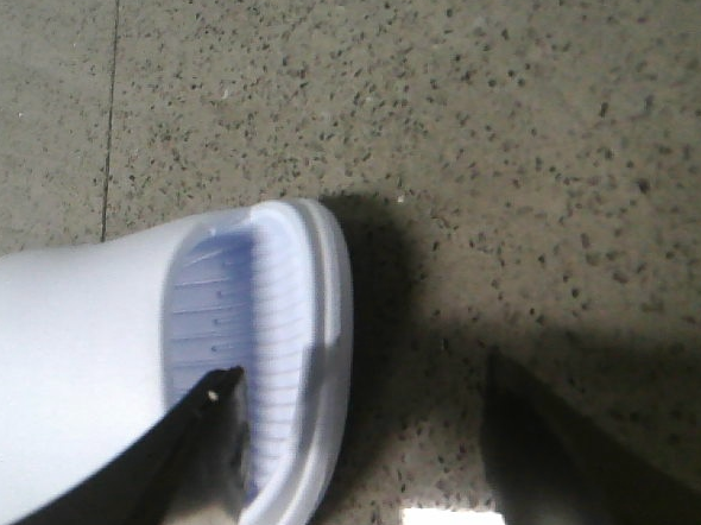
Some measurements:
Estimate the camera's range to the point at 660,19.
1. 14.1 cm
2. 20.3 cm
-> 1. 14.1 cm
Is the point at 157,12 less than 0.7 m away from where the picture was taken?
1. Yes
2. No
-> 1. Yes
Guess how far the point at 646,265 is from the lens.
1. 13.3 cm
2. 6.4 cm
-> 1. 13.3 cm
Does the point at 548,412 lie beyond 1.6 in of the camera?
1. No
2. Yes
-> 2. Yes
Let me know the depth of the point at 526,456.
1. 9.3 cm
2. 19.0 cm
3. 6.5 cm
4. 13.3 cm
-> 1. 9.3 cm
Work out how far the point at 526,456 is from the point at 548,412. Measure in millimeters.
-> 8 mm.
